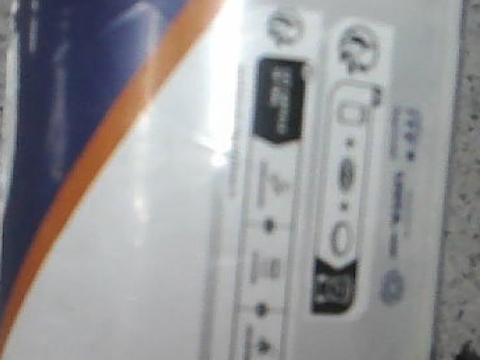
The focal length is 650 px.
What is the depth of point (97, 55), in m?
0.078
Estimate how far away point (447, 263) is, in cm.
16.4
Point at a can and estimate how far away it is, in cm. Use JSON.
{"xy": [230, 118], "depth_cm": 7.6}
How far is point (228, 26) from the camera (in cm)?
7.5
